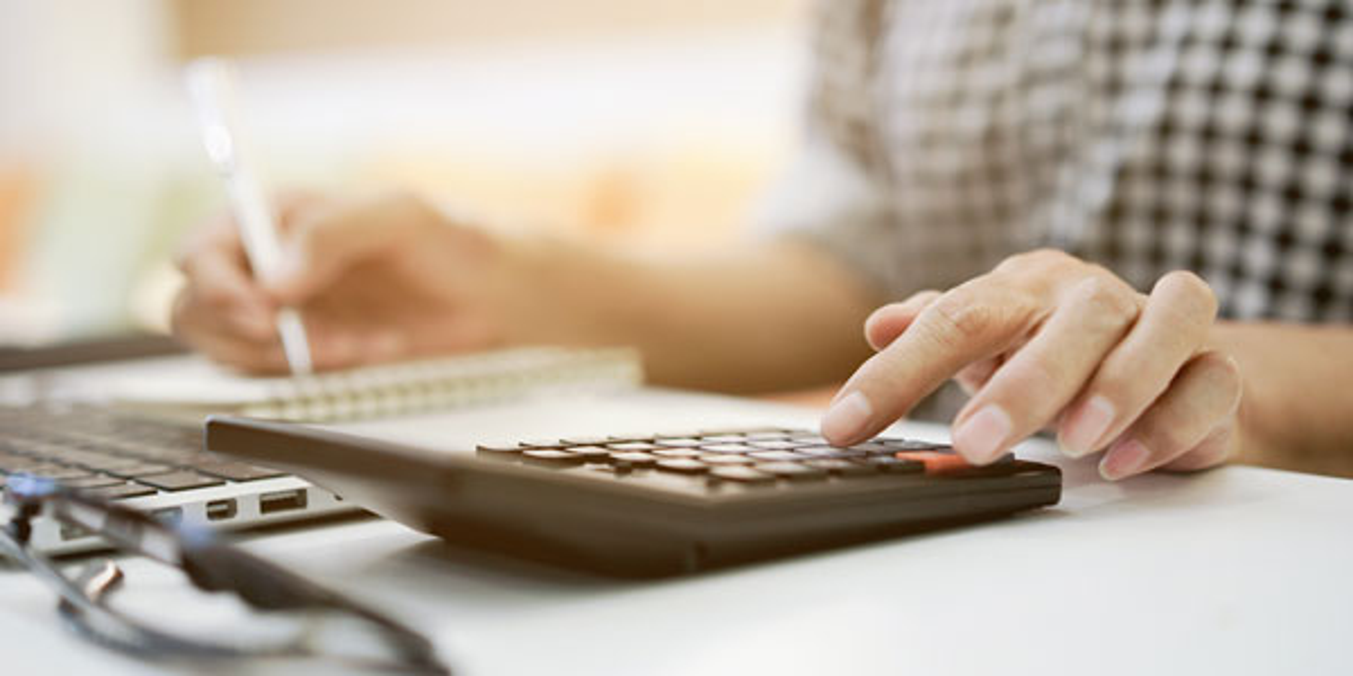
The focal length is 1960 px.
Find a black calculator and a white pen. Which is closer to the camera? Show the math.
Black calculator: pixel (652, 492), depth: about 39.8 cm
White pen: pixel (244, 190), depth: about 78.0 cm
Comparison: 39.8 < 78.0
Answer: black calculator
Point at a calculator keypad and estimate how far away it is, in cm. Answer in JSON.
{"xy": [740, 456], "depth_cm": 44.1}
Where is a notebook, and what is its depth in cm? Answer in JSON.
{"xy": [377, 384], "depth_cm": 65.3}
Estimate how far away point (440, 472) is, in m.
0.38
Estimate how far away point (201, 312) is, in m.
0.79
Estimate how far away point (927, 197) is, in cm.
86.3
